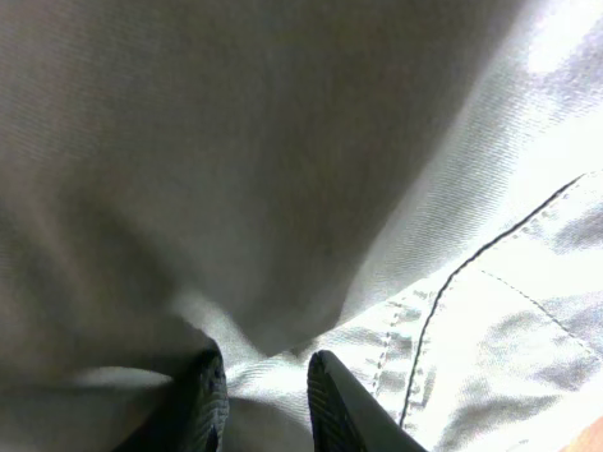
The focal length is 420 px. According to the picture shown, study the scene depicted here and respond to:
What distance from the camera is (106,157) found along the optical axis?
6.9 centimetres

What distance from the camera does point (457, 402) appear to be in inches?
6.34

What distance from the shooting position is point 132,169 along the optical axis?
7.2 centimetres

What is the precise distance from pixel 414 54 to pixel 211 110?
0.137ft

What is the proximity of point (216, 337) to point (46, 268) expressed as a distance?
4.3 cm

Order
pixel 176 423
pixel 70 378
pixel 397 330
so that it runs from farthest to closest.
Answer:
pixel 397 330, pixel 70 378, pixel 176 423

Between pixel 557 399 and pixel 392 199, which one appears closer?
pixel 392 199

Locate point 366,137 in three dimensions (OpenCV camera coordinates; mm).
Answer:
(14, -19, 90)

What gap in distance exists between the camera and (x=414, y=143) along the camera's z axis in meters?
0.09

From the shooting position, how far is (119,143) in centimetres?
6.9

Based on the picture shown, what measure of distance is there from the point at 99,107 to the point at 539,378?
0.18 metres

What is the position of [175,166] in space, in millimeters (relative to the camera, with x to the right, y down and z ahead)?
(-24, -11, 76)

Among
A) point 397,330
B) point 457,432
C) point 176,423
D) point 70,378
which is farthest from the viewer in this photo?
point 457,432

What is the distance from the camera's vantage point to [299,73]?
7.9cm

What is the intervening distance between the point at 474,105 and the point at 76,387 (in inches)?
4.27

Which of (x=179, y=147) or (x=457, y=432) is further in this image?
(x=457, y=432)

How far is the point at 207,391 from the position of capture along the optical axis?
0.07 metres

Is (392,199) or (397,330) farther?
(397,330)

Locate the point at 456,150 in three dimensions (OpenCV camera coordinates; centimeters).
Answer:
(3.7, -1.8, 10.2)

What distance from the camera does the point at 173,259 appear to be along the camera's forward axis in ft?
0.28

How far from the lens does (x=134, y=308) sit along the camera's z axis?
0.08m
